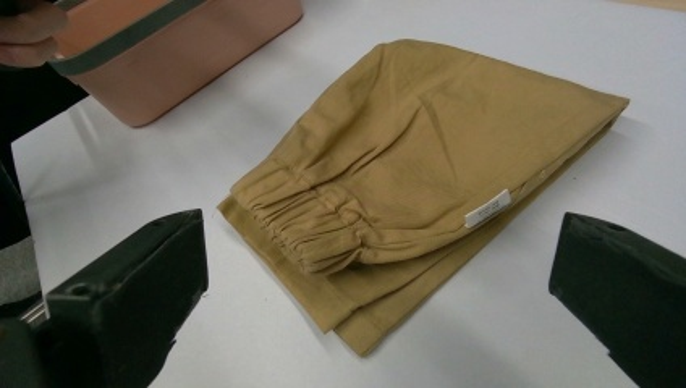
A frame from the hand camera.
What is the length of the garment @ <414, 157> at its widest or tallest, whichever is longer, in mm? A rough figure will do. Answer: Measured end to end, the garment @ <414, 157> is approximately 217 mm.
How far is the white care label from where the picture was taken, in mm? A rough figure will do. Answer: The white care label appears at a camera distance of 177 mm.
